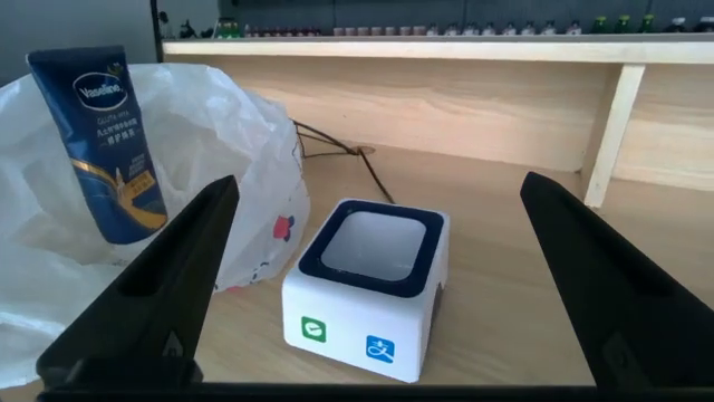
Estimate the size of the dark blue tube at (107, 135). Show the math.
True span ~ 17.4 cm
Endpoints: (73, 49), (147, 236)
Span in the image = sqrt((147 - 73)**2 + (236 - 49)**2) = 201 px
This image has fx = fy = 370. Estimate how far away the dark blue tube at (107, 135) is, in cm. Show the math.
Distance from the camera = focal length * true span / span in the image = 370 * 17.4 / 201 = 32.0 cm
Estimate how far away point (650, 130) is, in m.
0.430
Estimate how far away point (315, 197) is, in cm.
48.8
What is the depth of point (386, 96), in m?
0.605
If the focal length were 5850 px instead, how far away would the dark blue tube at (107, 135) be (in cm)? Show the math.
Distance from the camera = focal length * true span / span in the image = 5850 * 17.4 / 201 = 506.4 cm
